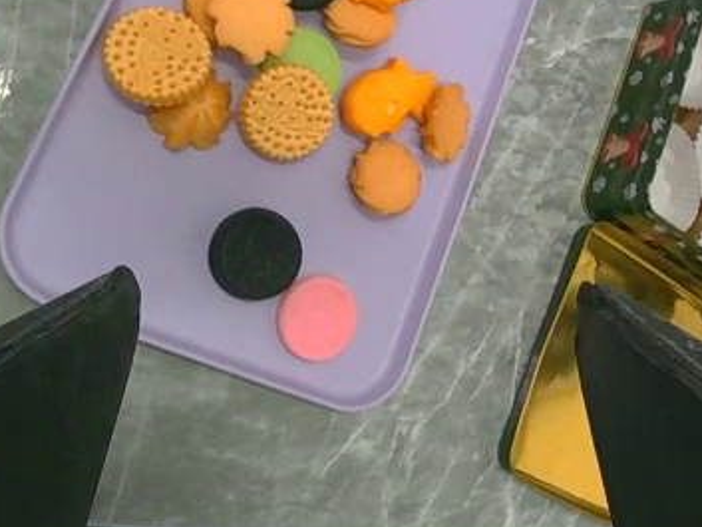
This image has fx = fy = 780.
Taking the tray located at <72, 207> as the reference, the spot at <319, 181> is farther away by 5.6 centimeters.
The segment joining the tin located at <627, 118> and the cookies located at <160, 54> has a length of 30.7 centimeters.
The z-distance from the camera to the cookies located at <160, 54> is 35.3 centimeters.
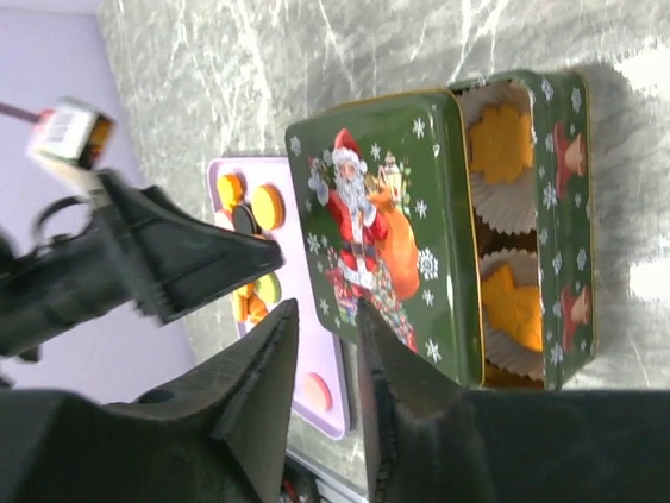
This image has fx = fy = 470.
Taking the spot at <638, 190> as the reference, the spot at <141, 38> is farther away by 43.9 centimeters.
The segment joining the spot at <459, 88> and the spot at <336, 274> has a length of 16.0 centimeters.
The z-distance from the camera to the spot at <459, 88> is 23.7 centimeters.
